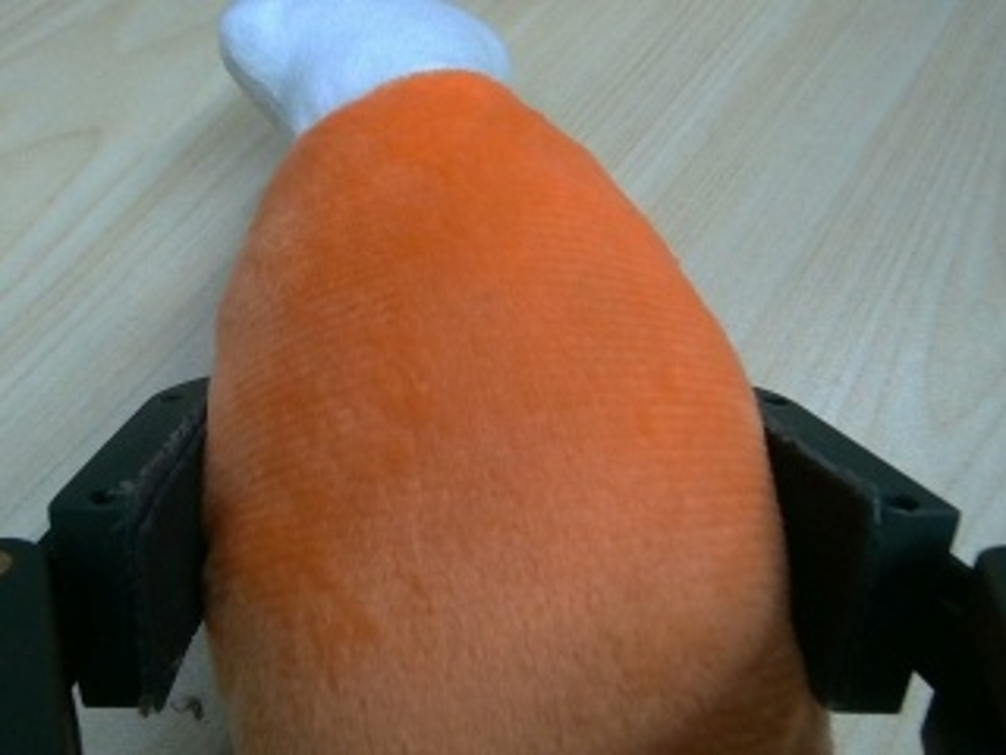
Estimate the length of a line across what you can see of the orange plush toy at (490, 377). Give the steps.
Real span ≈ 5.7 cm
Opposite edges: (212, 377), (743, 377)
Span in the image = 743 - 212 = 531 px
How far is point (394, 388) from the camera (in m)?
0.061
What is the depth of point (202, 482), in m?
0.077
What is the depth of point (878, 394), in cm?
13.2
